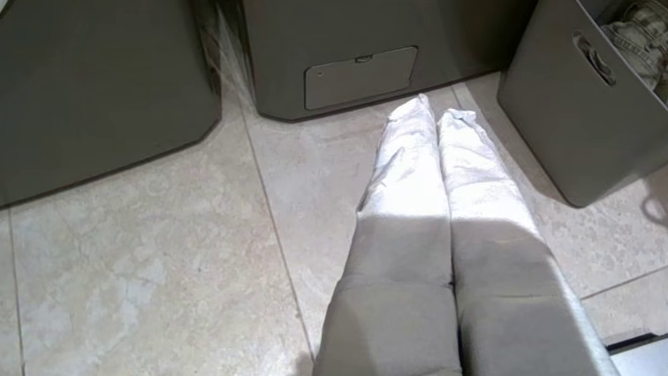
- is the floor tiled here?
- yes, light beige tiles
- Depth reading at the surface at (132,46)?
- about 62.2 centimeters
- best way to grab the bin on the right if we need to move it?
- by the cutout handle
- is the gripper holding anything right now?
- No, there's nothing between the fingers.
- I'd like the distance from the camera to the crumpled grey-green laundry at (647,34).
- about 77.4 centimeters
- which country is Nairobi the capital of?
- Kenya
